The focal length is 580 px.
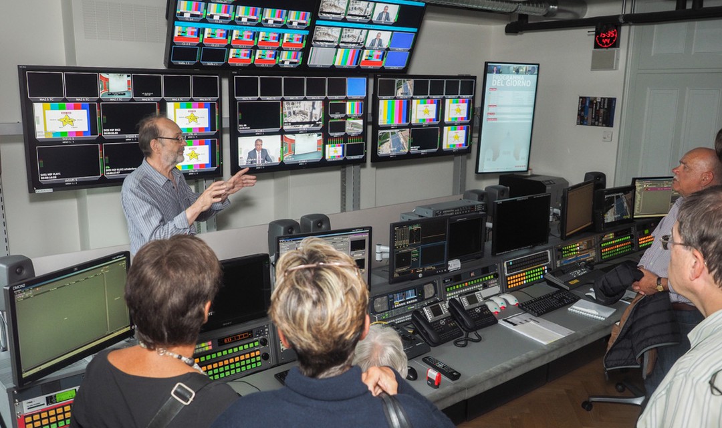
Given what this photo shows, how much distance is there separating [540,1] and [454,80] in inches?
46.0

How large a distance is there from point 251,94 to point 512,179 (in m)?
2.80

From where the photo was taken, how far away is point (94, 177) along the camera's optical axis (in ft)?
12.5

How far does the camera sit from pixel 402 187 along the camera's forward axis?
6078mm

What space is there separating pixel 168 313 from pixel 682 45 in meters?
5.28

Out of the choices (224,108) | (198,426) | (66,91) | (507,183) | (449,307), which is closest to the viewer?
(198,426)

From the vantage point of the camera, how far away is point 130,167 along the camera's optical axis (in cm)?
391

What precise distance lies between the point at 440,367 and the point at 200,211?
1.37 metres

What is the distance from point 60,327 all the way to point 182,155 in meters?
1.43

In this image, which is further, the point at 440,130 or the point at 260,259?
the point at 440,130

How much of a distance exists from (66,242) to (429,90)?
3.20m

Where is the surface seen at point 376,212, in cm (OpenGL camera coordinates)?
(8, 1, -308)

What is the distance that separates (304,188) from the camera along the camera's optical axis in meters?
5.25

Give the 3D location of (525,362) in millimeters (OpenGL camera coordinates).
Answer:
(719, -649, -2516)

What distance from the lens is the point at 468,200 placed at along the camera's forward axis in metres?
3.27

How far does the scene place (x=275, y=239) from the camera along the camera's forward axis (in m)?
2.43

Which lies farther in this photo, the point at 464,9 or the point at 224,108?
the point at 464,9

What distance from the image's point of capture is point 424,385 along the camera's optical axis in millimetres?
2270

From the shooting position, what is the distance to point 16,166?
12.7 feet

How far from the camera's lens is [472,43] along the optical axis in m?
6.29

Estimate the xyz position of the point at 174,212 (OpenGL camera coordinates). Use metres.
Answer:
(-0.98, 0.01, -3.02)

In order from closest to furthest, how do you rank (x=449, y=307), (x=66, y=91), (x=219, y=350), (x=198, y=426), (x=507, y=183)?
(x=198, y=426)
(x=219, y=350)
(x=449, y=307)
(x=66, y=91)
(x=507, y=183)

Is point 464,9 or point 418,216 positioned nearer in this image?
point 418,216
